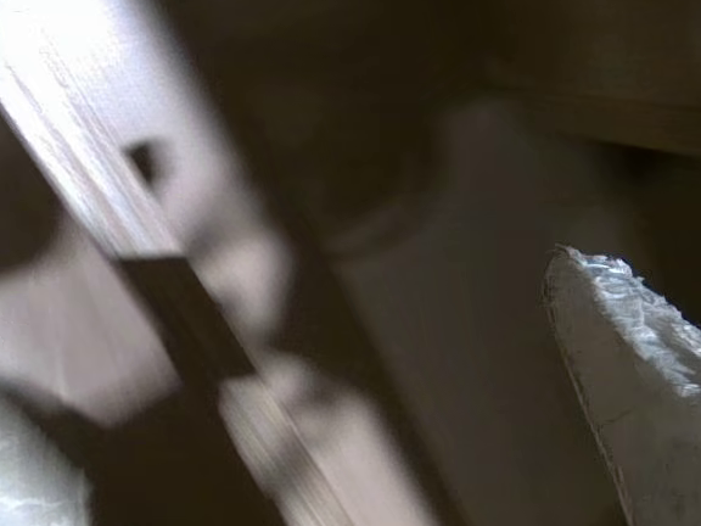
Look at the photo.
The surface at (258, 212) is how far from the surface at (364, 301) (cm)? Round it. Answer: 7 centimeters
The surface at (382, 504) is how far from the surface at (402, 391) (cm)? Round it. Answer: 6 centimeters
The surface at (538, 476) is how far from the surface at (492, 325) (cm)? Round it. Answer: 9 centimeters
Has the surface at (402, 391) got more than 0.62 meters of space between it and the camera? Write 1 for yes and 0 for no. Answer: 0
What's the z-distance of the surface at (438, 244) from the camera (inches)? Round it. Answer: 15 inches
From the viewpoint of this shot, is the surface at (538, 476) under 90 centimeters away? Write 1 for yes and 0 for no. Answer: 1
